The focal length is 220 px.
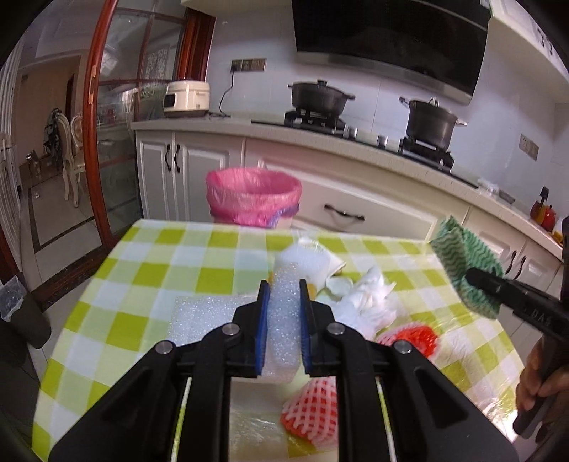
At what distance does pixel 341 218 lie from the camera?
2.180ft

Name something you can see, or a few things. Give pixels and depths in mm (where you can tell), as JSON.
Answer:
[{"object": "white foam roll", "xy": [285, 320], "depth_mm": 96}, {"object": "green-and-white checked tablecloth", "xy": [149, 273], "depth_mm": 311}, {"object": "lettering", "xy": [538, 314]}, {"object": "pink plastic bag", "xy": [253, 197], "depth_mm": 456}]

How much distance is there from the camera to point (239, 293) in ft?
1.03

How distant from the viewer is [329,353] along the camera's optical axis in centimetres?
6.9

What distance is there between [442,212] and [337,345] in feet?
2.06

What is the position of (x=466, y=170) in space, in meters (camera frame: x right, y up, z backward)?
(0.965, 0.337, -0.819)

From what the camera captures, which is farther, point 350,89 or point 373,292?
point 350,89

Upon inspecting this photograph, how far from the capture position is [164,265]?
335 mm

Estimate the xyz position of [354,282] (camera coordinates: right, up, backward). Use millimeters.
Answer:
(125, -85, -368)

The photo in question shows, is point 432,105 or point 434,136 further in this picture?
point 434,136

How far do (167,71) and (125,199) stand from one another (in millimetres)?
930

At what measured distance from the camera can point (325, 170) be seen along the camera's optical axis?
24.42 inches

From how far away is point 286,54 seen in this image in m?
0.96

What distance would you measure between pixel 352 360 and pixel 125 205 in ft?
5.21

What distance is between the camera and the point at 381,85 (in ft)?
2.80

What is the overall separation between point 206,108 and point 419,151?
3.777 ft

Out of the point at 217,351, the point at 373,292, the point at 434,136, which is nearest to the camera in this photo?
the point at 217,351

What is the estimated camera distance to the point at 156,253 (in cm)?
35.7
